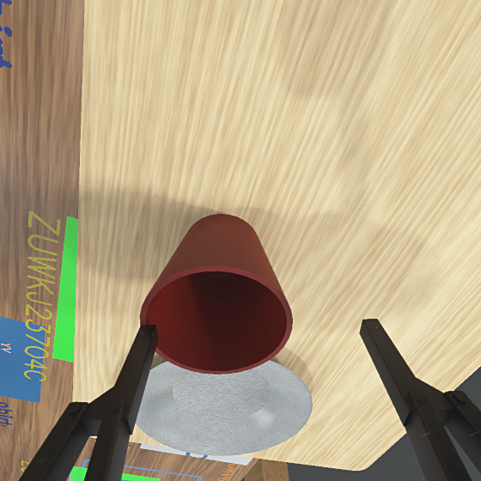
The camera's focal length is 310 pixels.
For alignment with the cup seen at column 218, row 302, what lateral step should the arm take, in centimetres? 2.4 centimetres left
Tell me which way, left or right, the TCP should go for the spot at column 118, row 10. Left
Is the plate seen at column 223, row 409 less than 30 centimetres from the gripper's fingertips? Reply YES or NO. YES
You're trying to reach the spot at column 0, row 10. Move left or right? Left
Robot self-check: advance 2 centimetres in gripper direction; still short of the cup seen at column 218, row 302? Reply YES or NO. YES
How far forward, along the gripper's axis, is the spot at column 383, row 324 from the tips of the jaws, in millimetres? 79 millimetres
